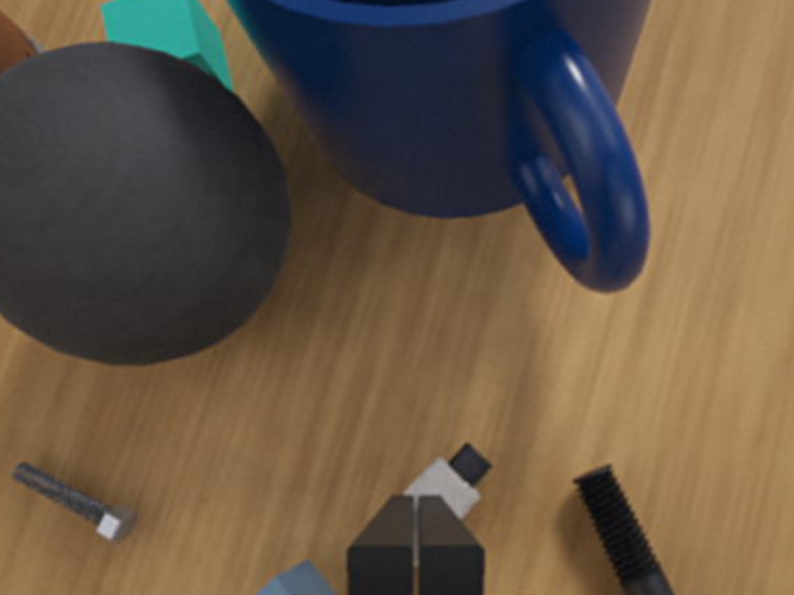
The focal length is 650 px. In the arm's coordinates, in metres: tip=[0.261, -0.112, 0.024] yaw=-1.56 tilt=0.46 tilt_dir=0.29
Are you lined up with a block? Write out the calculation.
Block: at (168, 26)
Where the gripper would land: (417, 506)
Gap right in the picture: about -0.061 m
Gap up in the picture: about 0.115 m
Picture right, in the arm's axes = (cos(yaw), sin(yaw)) = (cos(-1.56), sin(-1.56)) = (0.011, -1.000)
Picture up, in the arm's axes = (-sin(yaw), cos(yaw)) = (1.000, 0.011)
Move = gap right * picture right + gap up * picture up = -0.061 * (0.011, -1.000) + 0.115 * (1.000, 0.011) = (0.114, 0.062) m
Target = tip + move = (0.261, -0.112) + (0.114, 0.062) = (0.375, -0.050) m
Length of the move = sqrt(0.114^2 + 0.062^2) = 0.130 m
Lined up (within 0.02 m)? 0.130 >= 0.02, so no
